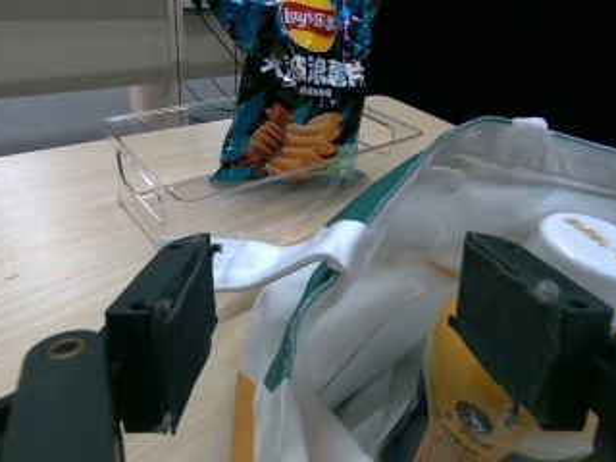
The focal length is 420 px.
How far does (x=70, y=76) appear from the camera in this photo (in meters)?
1.425

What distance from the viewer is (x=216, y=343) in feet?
0.915

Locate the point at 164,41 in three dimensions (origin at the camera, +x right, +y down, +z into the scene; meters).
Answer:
(-0.536, -0.710, 1.551)

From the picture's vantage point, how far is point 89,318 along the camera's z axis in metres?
0.280

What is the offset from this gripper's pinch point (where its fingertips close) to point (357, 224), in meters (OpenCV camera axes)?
(0.010, -0.010, 0.043)

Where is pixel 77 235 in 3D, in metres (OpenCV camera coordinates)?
(-0.192, 0.004, 0.346)

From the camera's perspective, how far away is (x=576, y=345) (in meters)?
0.065

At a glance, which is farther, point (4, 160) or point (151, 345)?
point (4, 160)

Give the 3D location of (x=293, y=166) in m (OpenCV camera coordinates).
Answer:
(-0.014, -0.062, 0.405)

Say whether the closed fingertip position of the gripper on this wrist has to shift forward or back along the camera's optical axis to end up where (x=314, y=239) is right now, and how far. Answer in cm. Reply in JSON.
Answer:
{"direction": "forward", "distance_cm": 4.1}

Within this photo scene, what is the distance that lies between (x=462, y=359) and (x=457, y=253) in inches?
7.15

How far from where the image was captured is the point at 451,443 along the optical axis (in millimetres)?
142

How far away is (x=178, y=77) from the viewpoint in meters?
1.633

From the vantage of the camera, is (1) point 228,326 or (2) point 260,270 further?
(1) point 228,326

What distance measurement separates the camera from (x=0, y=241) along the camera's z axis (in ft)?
1.081

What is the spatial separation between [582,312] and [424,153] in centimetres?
13.8

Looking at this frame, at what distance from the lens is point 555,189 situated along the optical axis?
0.919 feet

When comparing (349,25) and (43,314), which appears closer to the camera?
(43,314)

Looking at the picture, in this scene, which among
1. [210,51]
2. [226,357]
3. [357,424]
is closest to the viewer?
[357,424]

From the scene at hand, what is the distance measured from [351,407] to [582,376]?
194mm

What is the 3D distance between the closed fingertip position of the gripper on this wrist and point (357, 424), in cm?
15.9

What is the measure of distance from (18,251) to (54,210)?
0.058 metres

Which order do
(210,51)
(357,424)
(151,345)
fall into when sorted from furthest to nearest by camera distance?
(210,51), (357,424), (151,345)

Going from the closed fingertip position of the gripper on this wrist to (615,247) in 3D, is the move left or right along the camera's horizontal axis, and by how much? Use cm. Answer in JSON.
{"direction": "right", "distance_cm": 7.2}

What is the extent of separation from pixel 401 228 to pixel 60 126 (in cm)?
212.7

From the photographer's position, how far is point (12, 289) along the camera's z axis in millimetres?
291

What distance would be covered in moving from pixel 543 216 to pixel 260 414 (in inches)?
9.18
